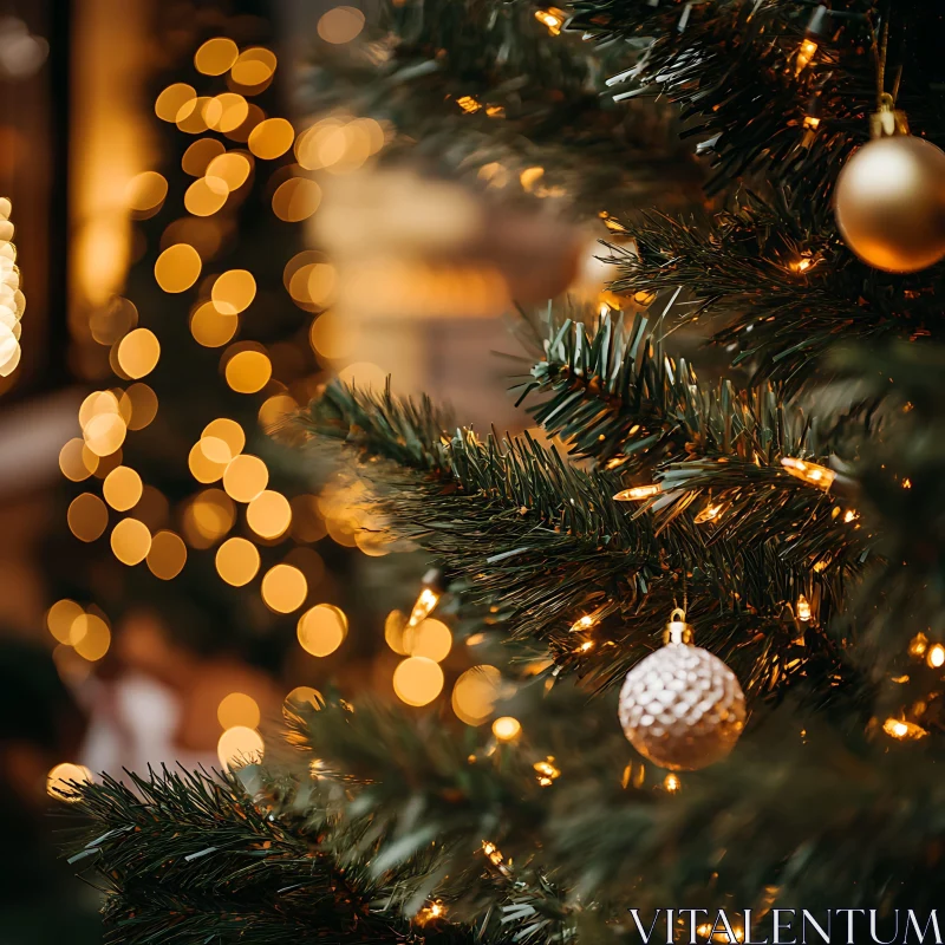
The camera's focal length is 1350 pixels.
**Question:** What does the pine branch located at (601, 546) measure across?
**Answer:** 0.096 metres.

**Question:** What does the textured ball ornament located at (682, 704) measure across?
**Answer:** 0.057 metres.

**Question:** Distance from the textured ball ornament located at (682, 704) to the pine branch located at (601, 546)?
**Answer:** 0.099 metres.

